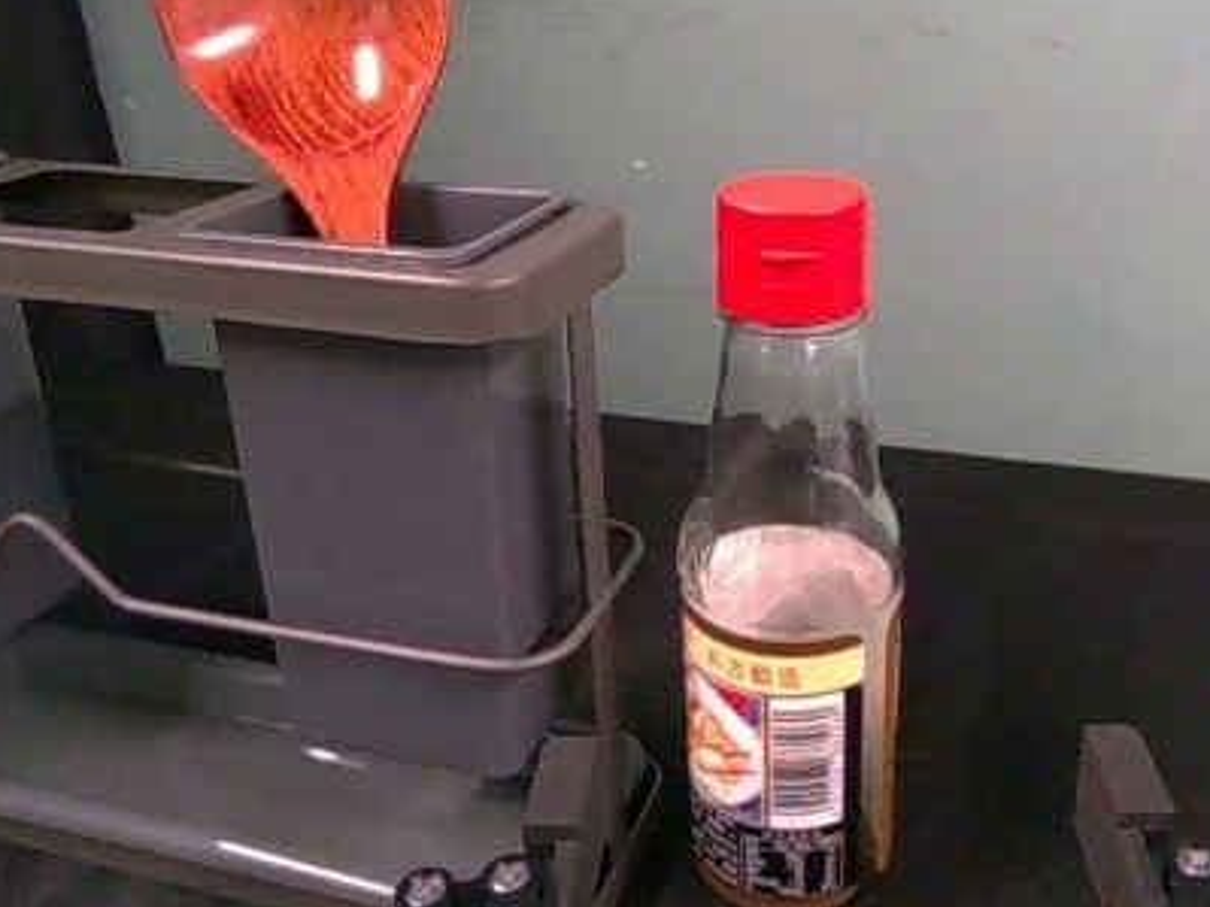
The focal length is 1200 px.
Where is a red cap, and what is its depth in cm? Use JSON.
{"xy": [793, 229], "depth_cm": 21.1}
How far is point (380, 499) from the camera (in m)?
0.239
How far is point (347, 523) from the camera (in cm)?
24.4
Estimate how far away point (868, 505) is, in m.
0.239
